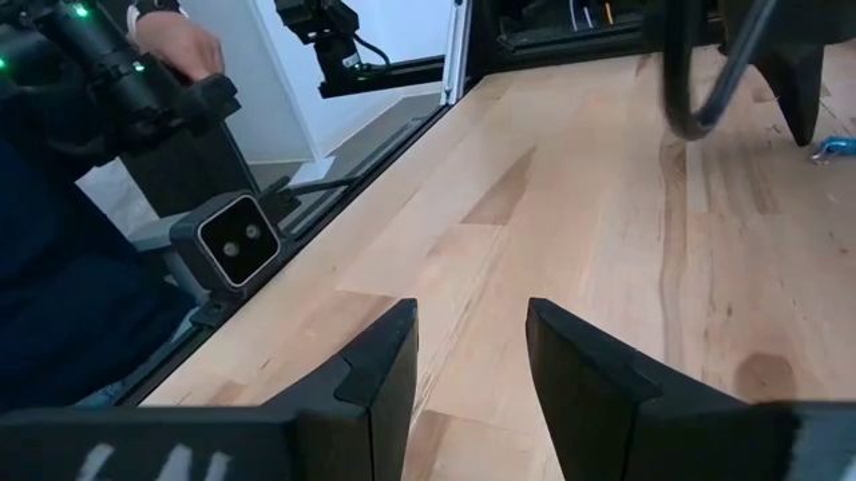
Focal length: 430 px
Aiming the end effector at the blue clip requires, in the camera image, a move up.
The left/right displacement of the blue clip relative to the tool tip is 211 mm to the right.
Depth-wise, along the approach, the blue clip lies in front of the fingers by 148 mm.
